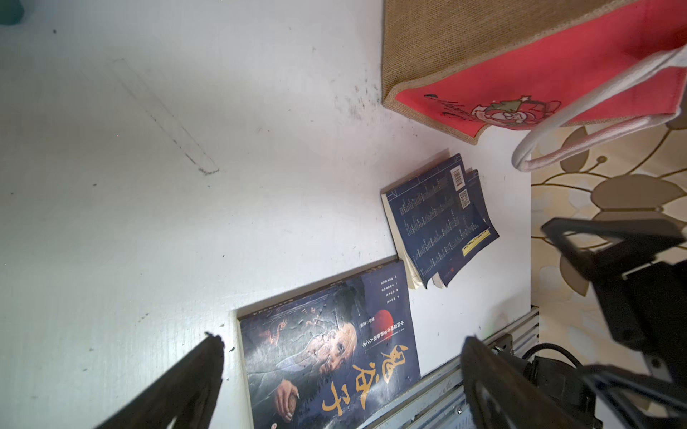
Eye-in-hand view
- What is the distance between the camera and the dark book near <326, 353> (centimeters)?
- 24.5 centimeters.
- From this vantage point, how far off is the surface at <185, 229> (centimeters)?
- 18.7 centimeters.
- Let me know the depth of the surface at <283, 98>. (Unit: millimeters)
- 235 millimeters.
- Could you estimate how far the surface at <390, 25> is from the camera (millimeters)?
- 303 millimeters.
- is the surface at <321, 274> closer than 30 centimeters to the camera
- Yep.
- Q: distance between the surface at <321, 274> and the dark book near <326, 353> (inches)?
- 2.9 inches.
